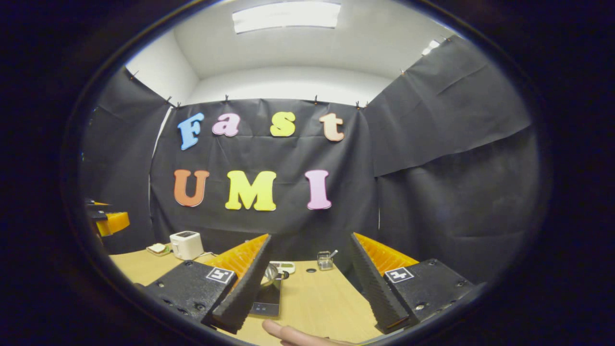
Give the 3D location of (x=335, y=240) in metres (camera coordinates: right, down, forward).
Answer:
(0.187, 0.508, 0.984)

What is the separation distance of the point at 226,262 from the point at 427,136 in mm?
946

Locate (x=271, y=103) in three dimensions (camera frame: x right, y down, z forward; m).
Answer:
(-0.359, -0.794, 1.289)

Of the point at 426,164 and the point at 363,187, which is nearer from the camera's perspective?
the point at 426,164

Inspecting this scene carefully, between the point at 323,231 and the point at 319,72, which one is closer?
the point at 323,231

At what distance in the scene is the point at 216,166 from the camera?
3.348 ft

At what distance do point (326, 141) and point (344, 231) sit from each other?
79.5cm

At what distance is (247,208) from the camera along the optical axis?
994mm

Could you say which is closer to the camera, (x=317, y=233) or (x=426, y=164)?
(x=426, y=164)

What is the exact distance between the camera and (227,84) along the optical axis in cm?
207.2

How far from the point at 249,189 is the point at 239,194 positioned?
90 millimetres

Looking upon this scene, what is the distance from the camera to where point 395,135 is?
2.934ft

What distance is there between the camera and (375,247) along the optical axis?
0.366ft

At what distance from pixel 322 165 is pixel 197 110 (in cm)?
142.3

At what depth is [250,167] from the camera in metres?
1.080

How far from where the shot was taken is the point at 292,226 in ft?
3.237

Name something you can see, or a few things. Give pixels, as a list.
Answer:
- pot (270,276)

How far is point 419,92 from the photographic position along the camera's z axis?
2.046ft
